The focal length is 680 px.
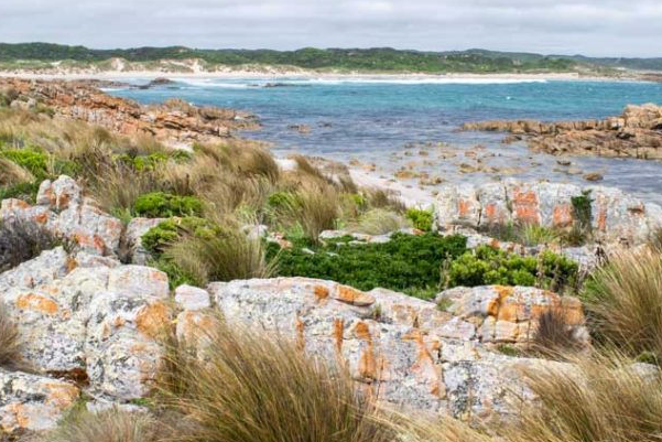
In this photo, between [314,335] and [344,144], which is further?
[344,144]

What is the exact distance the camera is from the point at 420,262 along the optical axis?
303 inches

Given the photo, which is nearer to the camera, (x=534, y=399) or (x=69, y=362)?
(x=534, y=399)

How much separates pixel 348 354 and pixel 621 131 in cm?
2954

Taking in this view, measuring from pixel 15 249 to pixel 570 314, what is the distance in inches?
215

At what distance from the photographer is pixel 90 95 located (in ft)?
124

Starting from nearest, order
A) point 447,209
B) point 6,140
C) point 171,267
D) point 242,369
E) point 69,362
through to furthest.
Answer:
point 242,369, point 69,362, point 171,267, point 447,209, point 6,140

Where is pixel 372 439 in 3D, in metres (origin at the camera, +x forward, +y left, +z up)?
(3.28, -0.20, -1.05)

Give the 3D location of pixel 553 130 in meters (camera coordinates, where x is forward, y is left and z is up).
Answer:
(34.53, -11.53, 4.67)

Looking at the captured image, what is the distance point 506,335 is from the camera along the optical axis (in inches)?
223

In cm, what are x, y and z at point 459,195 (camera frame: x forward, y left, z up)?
(1083, -208, 41)

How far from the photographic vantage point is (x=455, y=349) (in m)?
4.91

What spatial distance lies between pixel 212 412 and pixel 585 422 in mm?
1969

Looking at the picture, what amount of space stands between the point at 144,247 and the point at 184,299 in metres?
2.67

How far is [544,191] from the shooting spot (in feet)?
35.3

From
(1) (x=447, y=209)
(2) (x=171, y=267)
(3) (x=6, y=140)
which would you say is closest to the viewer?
(2) (x=171, y=267)

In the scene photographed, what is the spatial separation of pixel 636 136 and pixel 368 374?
2869 centimetres

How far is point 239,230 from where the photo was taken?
781 cm

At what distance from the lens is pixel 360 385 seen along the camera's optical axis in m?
4.38

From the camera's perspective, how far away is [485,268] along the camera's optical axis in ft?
22.9

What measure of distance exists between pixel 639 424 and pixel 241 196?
8651 mm

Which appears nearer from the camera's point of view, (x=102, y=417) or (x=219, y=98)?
(x=102, y=417)

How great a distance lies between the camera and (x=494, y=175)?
2116 centimetres
